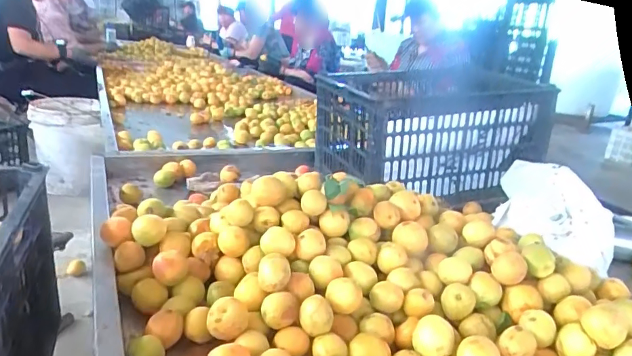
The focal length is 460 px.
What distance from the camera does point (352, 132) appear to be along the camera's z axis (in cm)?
120.1

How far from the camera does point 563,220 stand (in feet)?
2.718

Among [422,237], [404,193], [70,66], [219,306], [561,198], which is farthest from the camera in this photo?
[70,66]

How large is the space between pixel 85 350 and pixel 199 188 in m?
0.520

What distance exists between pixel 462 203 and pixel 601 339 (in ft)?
1.842

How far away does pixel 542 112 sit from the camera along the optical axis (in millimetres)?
1059

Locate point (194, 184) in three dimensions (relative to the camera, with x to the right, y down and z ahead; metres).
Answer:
(-0.277, 0.015, 1.056)

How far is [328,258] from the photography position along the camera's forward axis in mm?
647

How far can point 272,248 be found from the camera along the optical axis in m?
0.646

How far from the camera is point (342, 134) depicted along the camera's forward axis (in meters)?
1.223

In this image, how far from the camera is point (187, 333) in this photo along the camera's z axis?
1.839 feet

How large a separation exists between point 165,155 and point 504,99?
815 millimetres

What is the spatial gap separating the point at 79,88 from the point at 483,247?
205.0 cm

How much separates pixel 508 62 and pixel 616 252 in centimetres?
178.6

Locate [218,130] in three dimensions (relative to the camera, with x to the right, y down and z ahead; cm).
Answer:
(-37.6, -18.1, 176.9)

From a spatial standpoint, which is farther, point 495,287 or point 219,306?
point 495,287

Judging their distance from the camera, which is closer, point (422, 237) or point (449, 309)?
point (449, 309)

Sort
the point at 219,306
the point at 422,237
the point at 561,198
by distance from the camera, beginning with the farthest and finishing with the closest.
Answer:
the point at 561,198
the point at 422,237
the point at 219,306

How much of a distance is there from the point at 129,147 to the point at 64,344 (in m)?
0.523

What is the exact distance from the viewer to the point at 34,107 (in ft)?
5.938

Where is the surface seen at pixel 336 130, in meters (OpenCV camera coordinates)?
(0.055, -0.127, 1.219)

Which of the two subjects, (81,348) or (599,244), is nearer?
(599,244)

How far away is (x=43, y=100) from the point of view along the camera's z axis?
5.939ft
